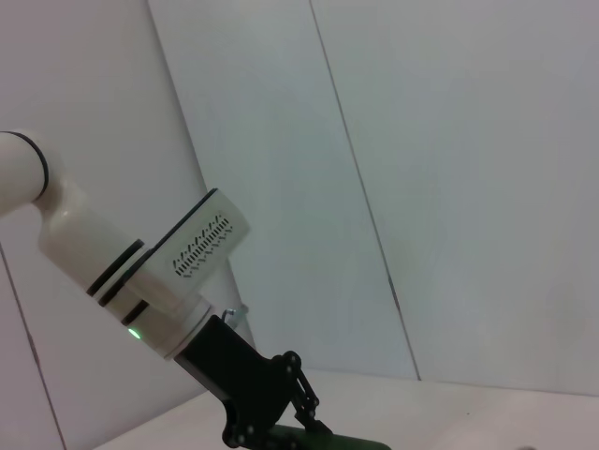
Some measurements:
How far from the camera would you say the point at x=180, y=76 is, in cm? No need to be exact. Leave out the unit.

112

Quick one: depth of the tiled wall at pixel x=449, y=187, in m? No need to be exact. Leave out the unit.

0.70

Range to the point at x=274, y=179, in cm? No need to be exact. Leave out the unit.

98

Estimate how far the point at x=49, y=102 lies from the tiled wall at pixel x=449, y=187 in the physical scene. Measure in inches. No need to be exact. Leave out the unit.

27

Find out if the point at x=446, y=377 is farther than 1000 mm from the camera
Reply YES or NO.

NO

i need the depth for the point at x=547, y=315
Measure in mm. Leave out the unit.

644

